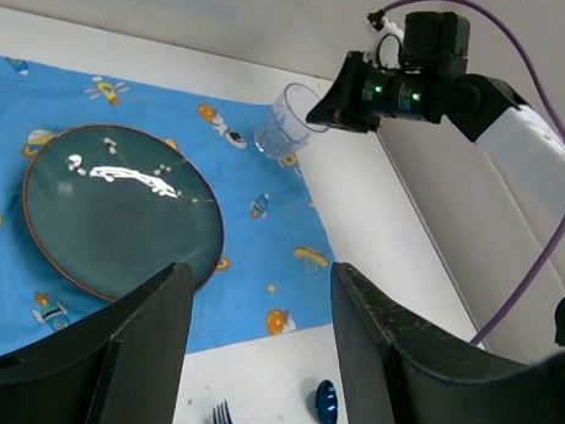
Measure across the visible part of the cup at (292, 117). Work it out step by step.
True size ≈ 11.2 cm
Opposite edges: (256, 143), (318, 100)
Size in the image = √((318 - 256)² + (143 - 100)²) = 75 px
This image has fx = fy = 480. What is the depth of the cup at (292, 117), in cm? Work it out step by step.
Distance = focal length × true size / size in the image = 480 × 11.2 / 75 = 71.7 cm
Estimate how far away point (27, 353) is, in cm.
7.9
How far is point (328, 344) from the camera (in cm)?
61.1
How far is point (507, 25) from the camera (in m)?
0.835
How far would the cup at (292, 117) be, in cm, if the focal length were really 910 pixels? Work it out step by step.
Distance = focal length × true size / size in the image = 910 × 11.2 / 75 = 135.9 cm
